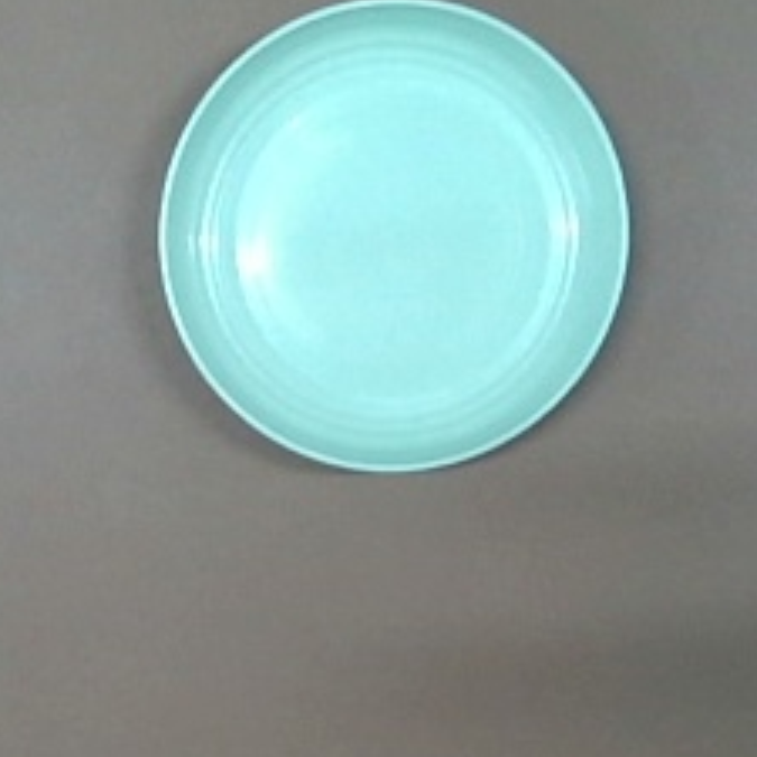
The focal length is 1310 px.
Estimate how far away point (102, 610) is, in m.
0.60
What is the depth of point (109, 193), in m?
0.58
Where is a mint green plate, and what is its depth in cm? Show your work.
Position in the image: (391, 193)
Endpoints: (163, 233), (627, 233)
Span in pixels = 627 - 163 = 464 px
Real span ≈ 19.8 cm
Depth = focal length · real span / span in pixels = 1310 · 19.8 / 464 = 55.9 cm
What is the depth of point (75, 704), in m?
0.61
